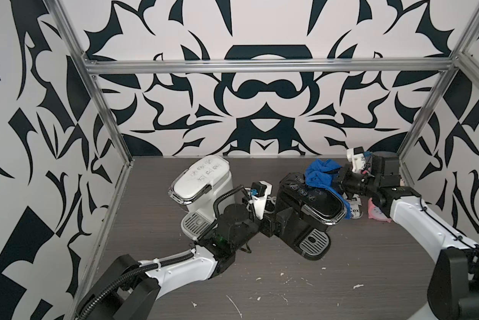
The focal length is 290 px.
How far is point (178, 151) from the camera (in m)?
1.24
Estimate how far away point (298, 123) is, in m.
1.14
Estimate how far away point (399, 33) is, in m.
0.88
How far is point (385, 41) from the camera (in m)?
0.90
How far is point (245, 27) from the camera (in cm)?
86.4
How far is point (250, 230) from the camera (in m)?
0.71
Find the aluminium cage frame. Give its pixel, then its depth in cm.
(453, 64), 92.0 cm
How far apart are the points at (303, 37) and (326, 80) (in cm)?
17.8
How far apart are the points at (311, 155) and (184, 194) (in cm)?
65.3
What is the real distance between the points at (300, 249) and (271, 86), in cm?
56.5
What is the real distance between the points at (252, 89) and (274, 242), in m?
0.54
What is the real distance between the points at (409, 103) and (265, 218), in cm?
75.7
